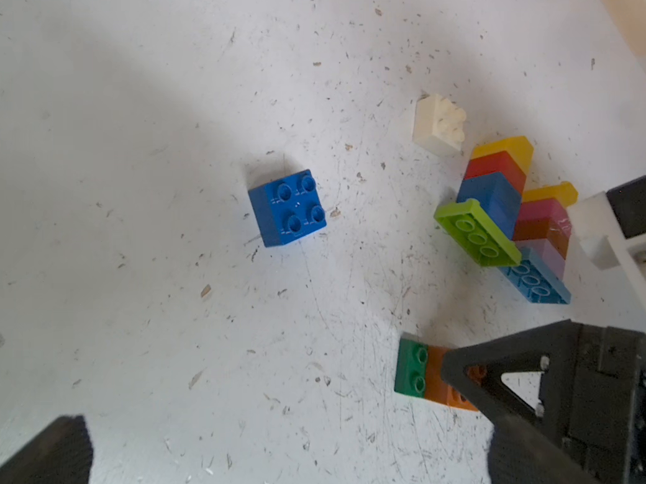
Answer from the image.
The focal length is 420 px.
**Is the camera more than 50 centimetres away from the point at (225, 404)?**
No

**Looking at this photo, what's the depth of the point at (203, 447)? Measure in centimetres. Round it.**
That's 20 centimetres.

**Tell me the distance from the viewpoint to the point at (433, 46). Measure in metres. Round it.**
That's 0.33 metres.

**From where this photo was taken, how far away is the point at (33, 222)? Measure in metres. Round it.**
0.16 metres from the camera.

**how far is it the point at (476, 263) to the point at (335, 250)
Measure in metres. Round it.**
0.14 metres or so.

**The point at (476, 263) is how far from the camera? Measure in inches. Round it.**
The point at (476, 263) sits about 13 inches away.

